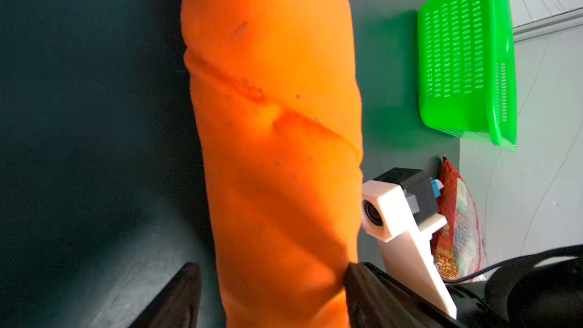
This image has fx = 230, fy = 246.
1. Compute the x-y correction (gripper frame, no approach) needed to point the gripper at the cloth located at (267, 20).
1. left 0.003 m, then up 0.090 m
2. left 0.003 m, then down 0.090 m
1.
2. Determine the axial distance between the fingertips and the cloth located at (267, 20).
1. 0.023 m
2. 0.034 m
1.
